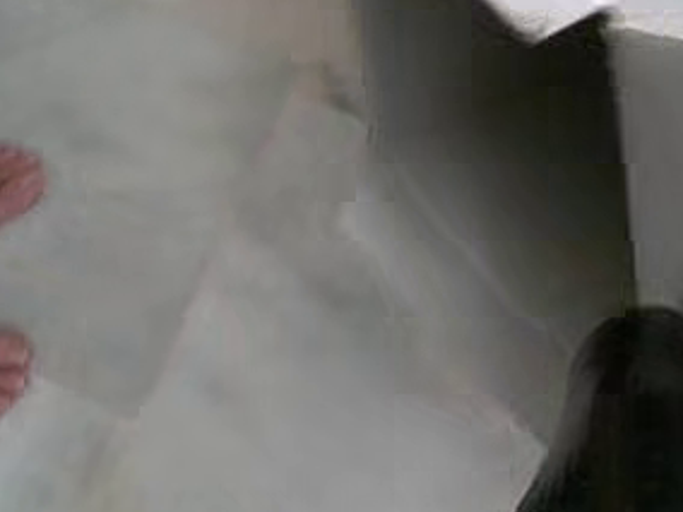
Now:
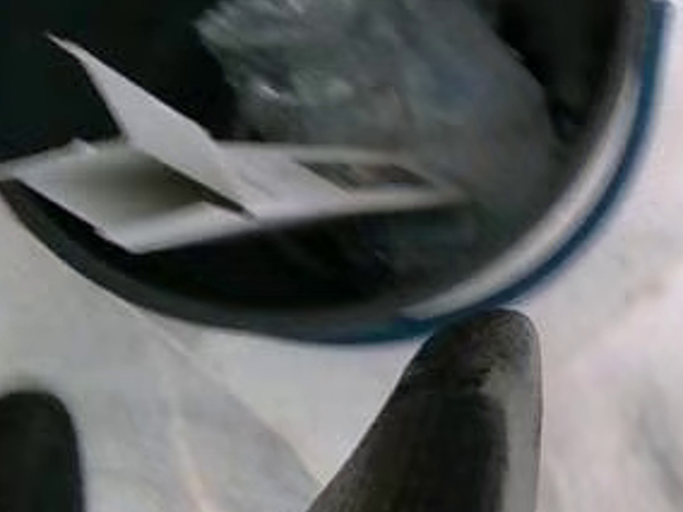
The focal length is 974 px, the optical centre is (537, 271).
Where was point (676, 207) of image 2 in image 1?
out of view
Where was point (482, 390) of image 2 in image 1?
on the gripper
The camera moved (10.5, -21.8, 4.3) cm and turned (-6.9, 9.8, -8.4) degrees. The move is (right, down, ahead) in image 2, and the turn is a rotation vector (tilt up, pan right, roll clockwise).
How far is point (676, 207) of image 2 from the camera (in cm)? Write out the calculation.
Same point in image 1: out of view, so can't triangulate
Depth ≈ 67.5 cm
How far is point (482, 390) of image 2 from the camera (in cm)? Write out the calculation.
Same point in image 1: it moves with the camera, so can't triangulate
Depth ≈ 7.6 cm
